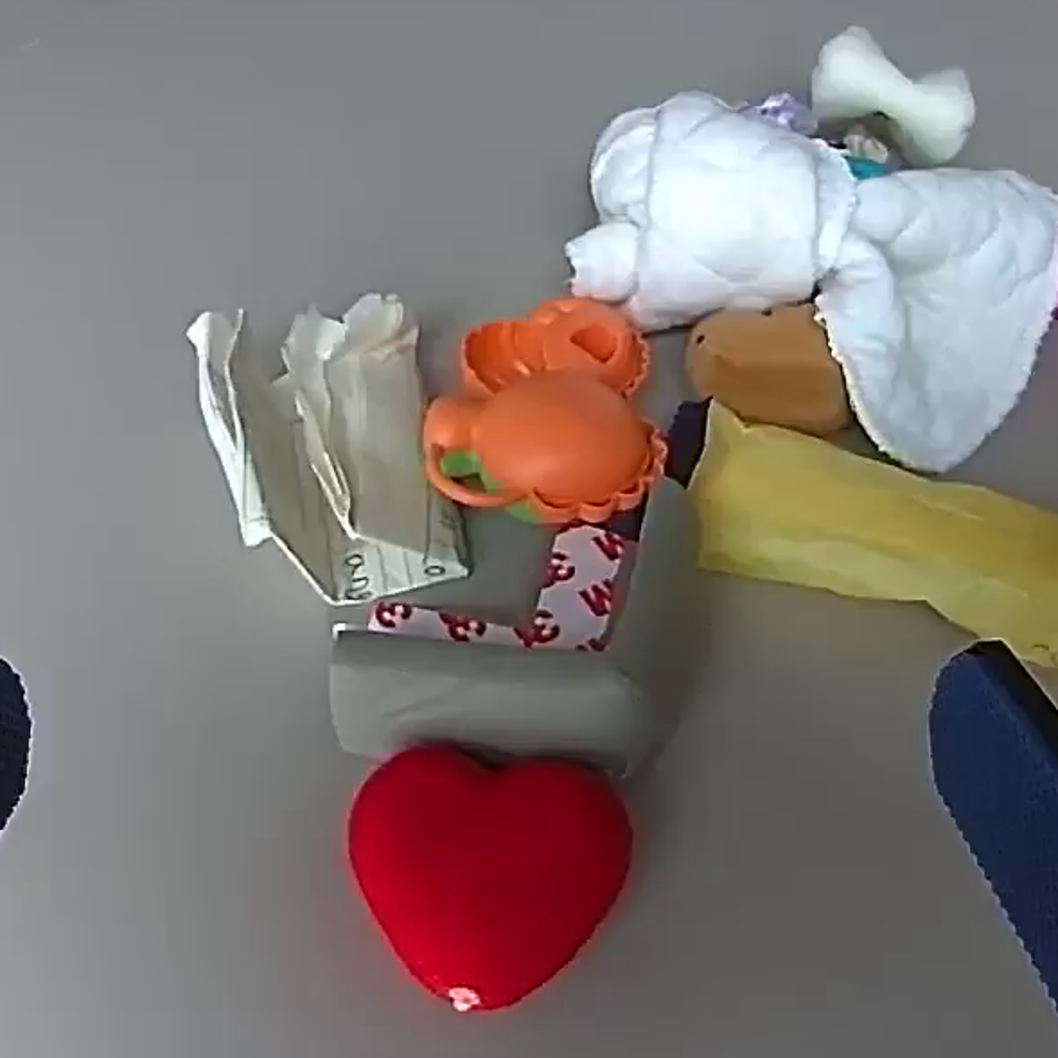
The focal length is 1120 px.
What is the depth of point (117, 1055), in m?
0.162
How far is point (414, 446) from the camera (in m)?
0.250
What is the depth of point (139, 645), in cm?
23.1
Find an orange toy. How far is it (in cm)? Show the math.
Location: (546, 433)
Edges: (426, 411), (634, 411)
Span in pixels = 634 − 426 = 208 px
Actual span ≈ 4.7 cm
Depth = focal length × actual span ÷ span in pixels = 1120 × 4.7 ÷ 208 = 25.3 cm
